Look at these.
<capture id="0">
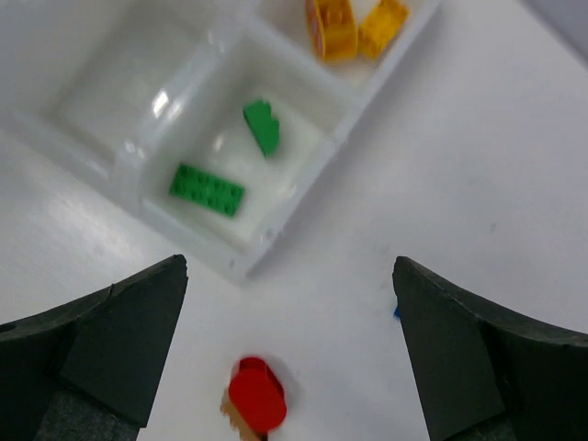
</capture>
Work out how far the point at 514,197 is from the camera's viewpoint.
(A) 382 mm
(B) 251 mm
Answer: A
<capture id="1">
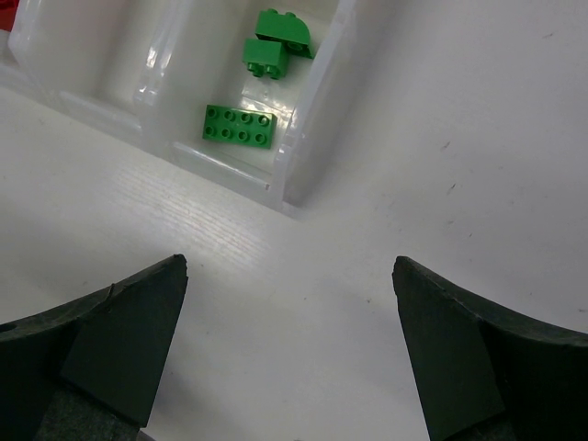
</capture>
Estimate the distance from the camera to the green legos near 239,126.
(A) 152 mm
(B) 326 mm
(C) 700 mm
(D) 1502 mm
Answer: B
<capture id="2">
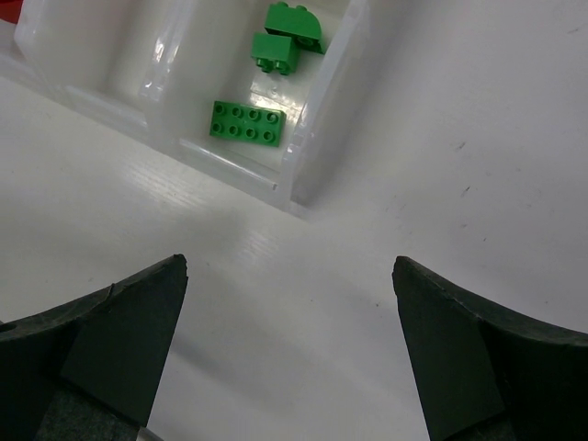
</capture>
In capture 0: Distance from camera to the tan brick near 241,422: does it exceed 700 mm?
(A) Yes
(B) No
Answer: B
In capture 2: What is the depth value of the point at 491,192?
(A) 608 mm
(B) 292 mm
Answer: B
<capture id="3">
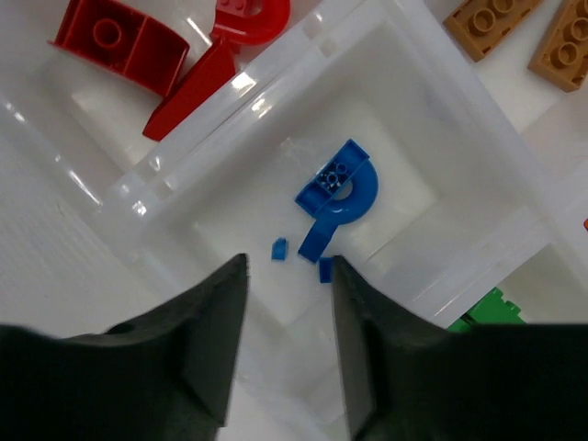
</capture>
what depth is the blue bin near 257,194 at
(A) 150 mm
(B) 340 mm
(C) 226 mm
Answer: C
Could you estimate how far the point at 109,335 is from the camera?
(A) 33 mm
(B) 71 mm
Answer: B
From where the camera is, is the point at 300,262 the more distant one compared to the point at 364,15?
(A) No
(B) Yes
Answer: B
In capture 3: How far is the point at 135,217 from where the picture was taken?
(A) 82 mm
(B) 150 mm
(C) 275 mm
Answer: B
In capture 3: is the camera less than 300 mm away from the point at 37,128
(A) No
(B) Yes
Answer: B
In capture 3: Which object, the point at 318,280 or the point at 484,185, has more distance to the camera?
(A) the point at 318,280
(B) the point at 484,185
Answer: A
